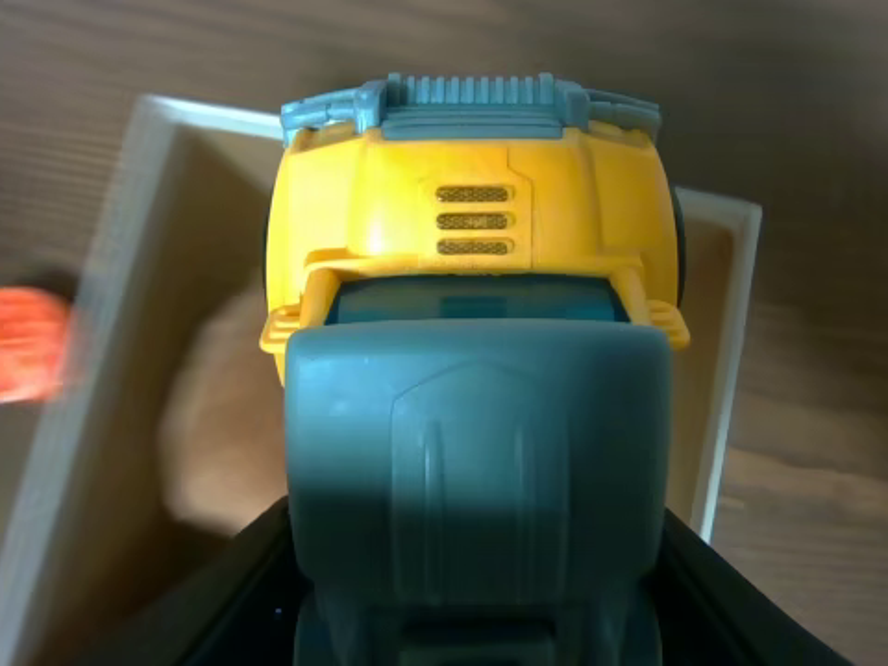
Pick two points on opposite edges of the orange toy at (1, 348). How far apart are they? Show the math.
Actual size ≈ 5.1 cm
Edge pixels: (1, 289), (1, 402)
Size in pixels = 402 − 289 = 113 px
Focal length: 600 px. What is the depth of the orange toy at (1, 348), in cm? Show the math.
Distance from the camera = focal length × actual size ÷ size in pixels = 600 × 5.1 ÷ 113 = 27.1 cm
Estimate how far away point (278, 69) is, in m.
0.298
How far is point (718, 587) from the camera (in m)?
0.069
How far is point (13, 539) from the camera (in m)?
0.274
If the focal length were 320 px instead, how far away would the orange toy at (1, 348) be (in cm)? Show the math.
Distance from the camera = focal length × actual size ÷ size in pixels = 320 × 5.1 ÷ 113 = 14.4 cm
